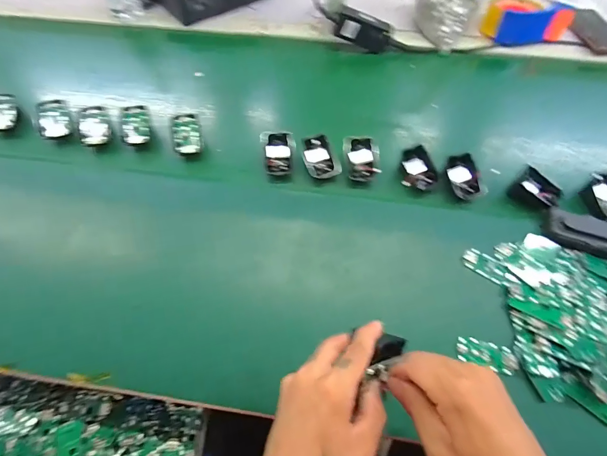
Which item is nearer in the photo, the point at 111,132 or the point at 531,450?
the point at 531,450

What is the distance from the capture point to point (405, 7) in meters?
0.776

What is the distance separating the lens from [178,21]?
74.4cm

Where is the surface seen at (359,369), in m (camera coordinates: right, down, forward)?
(0.043, 0.108, 0.262)

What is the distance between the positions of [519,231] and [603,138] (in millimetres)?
560

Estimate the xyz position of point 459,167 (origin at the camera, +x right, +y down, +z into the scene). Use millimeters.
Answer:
(242, -95, 523)

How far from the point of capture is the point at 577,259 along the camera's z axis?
0.459m

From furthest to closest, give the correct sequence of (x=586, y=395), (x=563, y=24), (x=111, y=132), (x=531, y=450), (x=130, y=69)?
(x=130, y=69) > (x=563, y=24) > (x=111, y=132) > (x=586, y=395) > (x=531, y=450)

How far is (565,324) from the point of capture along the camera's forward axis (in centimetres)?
41.1

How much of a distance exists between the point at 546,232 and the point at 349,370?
0.380 m

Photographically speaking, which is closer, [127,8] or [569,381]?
[569,381]

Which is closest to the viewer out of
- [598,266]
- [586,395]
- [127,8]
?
[586,395]

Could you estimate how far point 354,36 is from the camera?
0.665 metres

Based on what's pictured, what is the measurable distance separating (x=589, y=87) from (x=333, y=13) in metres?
0.589

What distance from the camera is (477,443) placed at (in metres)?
0.226

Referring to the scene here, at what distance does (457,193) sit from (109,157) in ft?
1.889

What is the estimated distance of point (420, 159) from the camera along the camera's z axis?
0.525 meters

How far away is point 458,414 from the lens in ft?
0.760

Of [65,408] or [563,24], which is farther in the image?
[563,24]

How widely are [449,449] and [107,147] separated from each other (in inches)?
24.13

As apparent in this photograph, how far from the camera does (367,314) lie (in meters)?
0.511

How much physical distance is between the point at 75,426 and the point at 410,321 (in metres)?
0.479

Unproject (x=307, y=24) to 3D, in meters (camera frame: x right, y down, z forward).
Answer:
(0.009, -0.447, 0.722)
